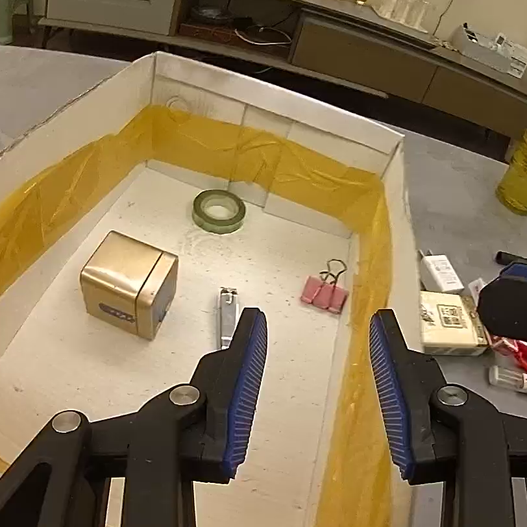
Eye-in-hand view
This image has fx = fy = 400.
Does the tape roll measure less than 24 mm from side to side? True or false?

false

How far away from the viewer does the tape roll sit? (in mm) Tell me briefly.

Depth: 354 mm.

